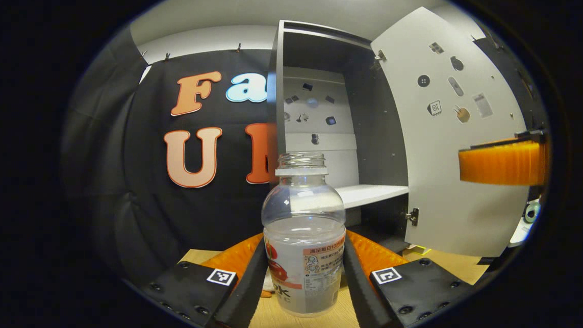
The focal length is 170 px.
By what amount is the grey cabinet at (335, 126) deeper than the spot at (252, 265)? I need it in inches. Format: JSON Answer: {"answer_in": 22.5}
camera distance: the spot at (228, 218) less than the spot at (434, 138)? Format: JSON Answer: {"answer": false}
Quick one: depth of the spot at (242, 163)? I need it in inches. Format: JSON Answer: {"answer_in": 28.5}
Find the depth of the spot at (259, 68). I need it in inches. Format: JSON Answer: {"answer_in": 34.1}
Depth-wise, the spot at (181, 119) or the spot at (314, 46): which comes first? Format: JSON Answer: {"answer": "spot at (314, 46)"}
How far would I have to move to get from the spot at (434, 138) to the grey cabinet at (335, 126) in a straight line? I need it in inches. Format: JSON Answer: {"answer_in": 16.8}
